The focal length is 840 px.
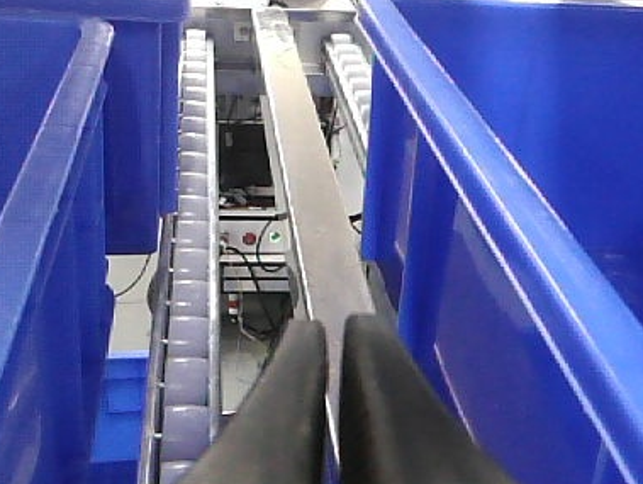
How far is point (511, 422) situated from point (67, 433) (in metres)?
0.18

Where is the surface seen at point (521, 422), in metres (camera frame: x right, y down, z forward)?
(0.067, 0.060, 0.287)

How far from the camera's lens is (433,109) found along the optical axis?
1.067 ft

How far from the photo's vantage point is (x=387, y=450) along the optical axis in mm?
84

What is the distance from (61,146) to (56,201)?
0.04 metres

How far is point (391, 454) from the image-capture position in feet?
0.27

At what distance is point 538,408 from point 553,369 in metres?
0.02

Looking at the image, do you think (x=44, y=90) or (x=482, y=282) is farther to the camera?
(x=44, y=90)

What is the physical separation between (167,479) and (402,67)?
0.708ft

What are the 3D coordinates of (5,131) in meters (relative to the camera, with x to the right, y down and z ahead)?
(-0.165, -0.058, 0.440)

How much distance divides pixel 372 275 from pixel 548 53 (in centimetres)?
17.5

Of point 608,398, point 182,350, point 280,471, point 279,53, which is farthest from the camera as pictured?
point 279,53

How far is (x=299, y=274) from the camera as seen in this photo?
49.2cm

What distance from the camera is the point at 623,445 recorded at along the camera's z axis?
181 mm

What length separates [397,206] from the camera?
462mm

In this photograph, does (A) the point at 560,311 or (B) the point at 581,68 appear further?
(B) the point at 581,68

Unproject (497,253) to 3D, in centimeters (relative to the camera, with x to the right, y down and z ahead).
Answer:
(5.4, 0.4, 25.4)

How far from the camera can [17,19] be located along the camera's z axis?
41.2 cm

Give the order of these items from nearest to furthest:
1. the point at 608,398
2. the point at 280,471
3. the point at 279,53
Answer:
the point at 280,471, the point at 608,398, the point at 279,53

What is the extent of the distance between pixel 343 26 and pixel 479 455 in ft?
3.22

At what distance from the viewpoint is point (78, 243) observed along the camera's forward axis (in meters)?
0.37

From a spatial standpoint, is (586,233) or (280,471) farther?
(586,233)

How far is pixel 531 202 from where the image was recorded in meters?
0.26
